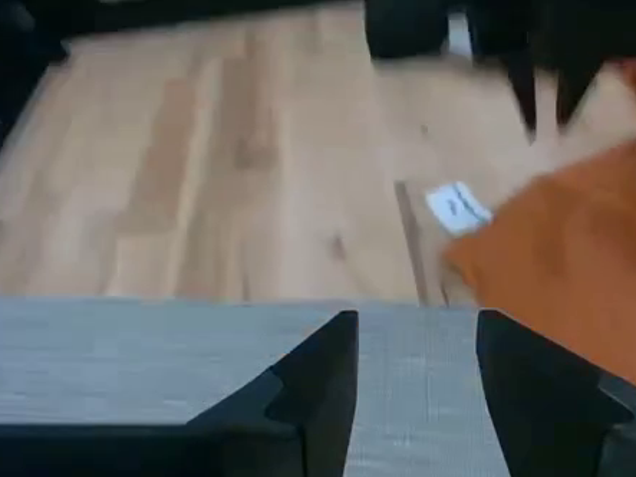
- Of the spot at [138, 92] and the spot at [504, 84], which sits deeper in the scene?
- The spot at [138, 92]
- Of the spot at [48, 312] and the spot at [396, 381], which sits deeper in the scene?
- The spot at [48, 312]
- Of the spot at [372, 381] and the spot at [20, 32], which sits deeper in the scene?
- The spot at [20, 32]
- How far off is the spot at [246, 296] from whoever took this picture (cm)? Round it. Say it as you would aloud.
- Thirty-three centimetres
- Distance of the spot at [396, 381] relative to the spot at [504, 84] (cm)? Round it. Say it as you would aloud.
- Thirty-two centimetres
